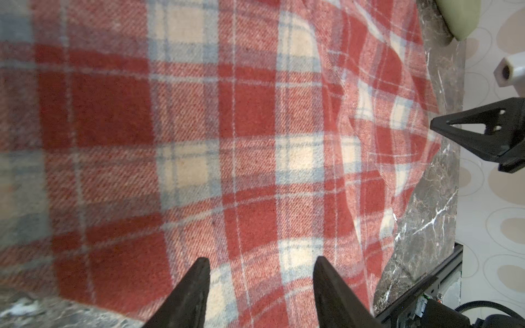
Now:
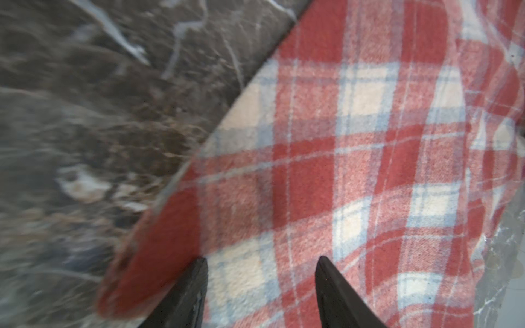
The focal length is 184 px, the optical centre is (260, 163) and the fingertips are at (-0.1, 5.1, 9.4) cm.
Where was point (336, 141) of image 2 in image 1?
[151, 65]
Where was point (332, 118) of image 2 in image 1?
[140, 38]
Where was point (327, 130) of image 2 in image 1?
[135, 50]
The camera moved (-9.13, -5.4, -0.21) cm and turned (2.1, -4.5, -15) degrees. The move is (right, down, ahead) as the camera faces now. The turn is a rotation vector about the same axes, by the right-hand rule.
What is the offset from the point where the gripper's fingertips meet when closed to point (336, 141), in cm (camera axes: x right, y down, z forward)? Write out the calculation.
Same point in image 1: (151, 65)
Lens distortion: small
Corrected for the turn = (151, 65) rotated by (-2.1, 4.5, 15) degrees = (198, 55)
Disparity in x = 198 - 336 = -138 px
Pixels from centre = 198 - 260 = -62 px
Depth = (focal length · move right - pixels from centre · move ahead) / disparity = (184 · (-9.13) - (-62) · (-0.21)) / (-138) = (-1679.92 - 13.02) / (-138) = -1692.94 / (-138) = 12.3 cm
Right of the camera = (x - centre x) · depth / focal length = (336 - 260) · 12.3 / 184 = 5.1 cm
Down from the camera = (y - centre y) · depth / focal length = (141 - 163) · 12.3 / 184 = -1.5 cm
From the fingertips = (right, down, depth) - fingertips = (5.1, -1.5, 12.3) - (-0.1, 5.1, 9.4) = (5.2, -6.6, 2.9) cm
If I closed now, would that point be between the fingertips? no
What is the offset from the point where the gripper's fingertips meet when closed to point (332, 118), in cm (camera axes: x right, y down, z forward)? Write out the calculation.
Same point in image 1: (140, 38)
Lens distortion: small
Corrected for the turn = (140, 38) rotated by (-2.1, 4.5, 15) degrees = (195, 29)
Disparity in x = 195 - 332 = -137 px
Pixels from centre = 195 - 260 = -65 px
Depth = (focal length · move right - pixels from centre · move ahead) / disparity = (184 · (-9.13) - (-65) · (-0.21)) / (-137) = (-1679.92 - 13.65) / (-137) = -1693.57 / (-137) = 12.4 cm
Right of the camera ≈ 4.8 cm
Down from the camera ≈ -2.8 cm
From the fingertips = (right, down, depth) - fingertips = (4.8, -2.8, 12.4) - (-0.1, 5.1, 9.4) = (4.9, -7.9, 3.0) cm
If I closed now, would that point be between the fingertips? no
